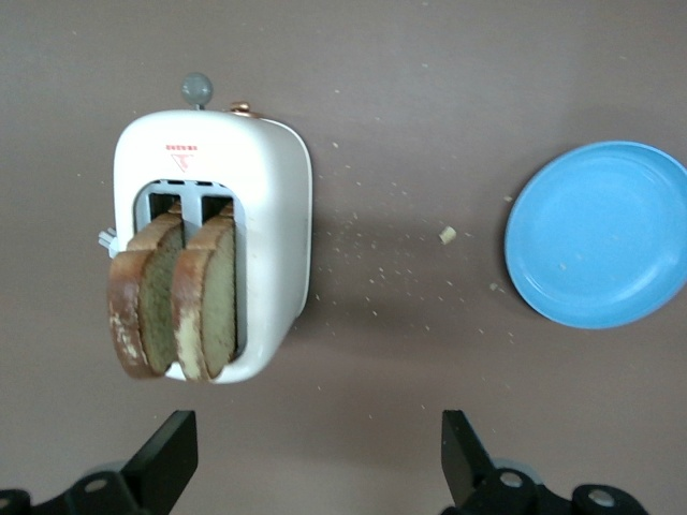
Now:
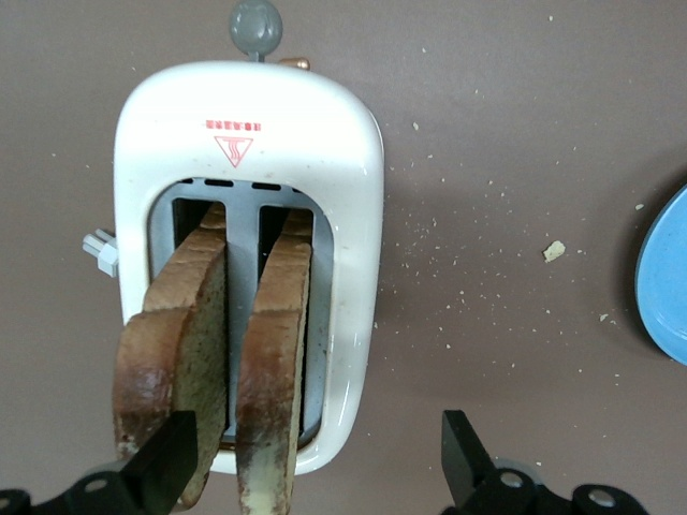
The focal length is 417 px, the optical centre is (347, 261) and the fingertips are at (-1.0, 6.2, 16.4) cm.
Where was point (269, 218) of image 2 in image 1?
[208, 204]
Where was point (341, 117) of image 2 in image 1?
[245, 140]
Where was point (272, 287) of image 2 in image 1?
[199, 237]
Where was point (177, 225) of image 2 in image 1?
[154, 211]
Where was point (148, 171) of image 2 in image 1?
[133, 177]
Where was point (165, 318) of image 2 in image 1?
[137, 252]
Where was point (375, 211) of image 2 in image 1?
[271, 196]
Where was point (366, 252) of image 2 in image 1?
[266, 222]
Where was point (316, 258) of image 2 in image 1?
[237, 228]
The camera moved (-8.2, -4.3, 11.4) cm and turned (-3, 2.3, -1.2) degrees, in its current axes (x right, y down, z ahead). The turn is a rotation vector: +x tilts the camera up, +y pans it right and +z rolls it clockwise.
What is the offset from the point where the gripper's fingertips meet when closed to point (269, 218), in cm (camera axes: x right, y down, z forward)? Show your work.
Same point in image 1: (208, 204)
Lens distortion: small
Without the rotation = (208, 204) rotated by (3, -2.3, 1.2) degrees = (189, 177)
Parallax in x = 189 - 269 = -80 px
Pixels from centre = 189 - 347 = -158 px
Depth = (focal length * move right - pixels from centre * move ahead) / parallax = (417 * (-8.2) - (-158) * 11.4) / (-80) = (-3419.4 - (-1801.2)) / (-80) = -1618.2 / (-80) = 20.2 cm
Right of the camera = (x - centre x) * depth / focal length = (269 - 347) * 20.2 / 417 = -3.8 cm
Down from the camera = (y - centre y) * depth / focal length = (218 - 261) * 20.2 / 417 = -2.1 cm
From the fingertips = (right, down, depth) - fingertips = (-3.8, -2.1, 20.2) - (-1.0, 6.2, 16.4) = (-2.8, -8.3, 3.8) cm
Between the fingers? no
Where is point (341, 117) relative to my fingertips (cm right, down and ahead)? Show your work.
Same point in image 1: (245, 140)
Lens distortion: small
Without the rotation = (245, 140) rotated by (3, -2.3, 1.2) degrees = (228, 112)
Parallax in x = 228 - 341 = -113 px
Pixels from centre = 228 - 347 = -119 px
Depth = (focal length * move right - pixels from centre * move ahead) / parallax = (417 * (-8.2) - (-119) * 11.4) / (-113) = (-3419.4 - (-1356.6)) / (-113) = -2062.8 / (-113) = 18.3 cm
Right of the camera = (x - centre x) * depth / focal length = (341 - 347) * 18.3 / 417 = -0.3 cm
Down from the camera = (y - centre y) * depth / focal length = (117 - 261) * 18.3 / 417 = -6.3 cm
From the fingertips = (right, down, depth) - fingertips = (-0.3, -6.3, 18.3) - (-1.0, 6.2, 16.4) = (0.7, -12.5, 1.9) cm
Between the fingers? no
